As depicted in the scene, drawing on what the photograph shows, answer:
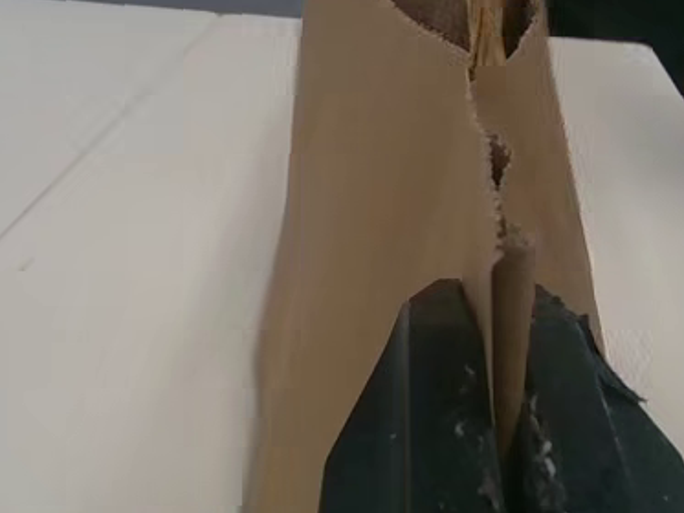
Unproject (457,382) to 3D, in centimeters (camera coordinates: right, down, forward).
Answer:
(1.1, 1.2, 6.6)

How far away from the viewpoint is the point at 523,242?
7.2cm

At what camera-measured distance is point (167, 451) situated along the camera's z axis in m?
0.239

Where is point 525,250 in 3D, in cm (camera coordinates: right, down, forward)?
(1.9, -0.1, 7.2)

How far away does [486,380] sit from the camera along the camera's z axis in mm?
67

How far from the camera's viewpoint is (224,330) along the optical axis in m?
0.284

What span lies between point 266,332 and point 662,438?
215mm

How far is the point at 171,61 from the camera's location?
0.537 meters

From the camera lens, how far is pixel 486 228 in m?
0.077

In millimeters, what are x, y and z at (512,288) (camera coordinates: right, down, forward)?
(17, 3, 71)

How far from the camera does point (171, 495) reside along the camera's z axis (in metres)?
0.225

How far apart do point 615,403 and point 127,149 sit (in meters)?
0.386

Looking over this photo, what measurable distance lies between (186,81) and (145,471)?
32.9 cm

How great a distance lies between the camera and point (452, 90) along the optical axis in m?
0.091

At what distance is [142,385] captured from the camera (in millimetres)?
265

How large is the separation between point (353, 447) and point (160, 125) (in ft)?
1.328
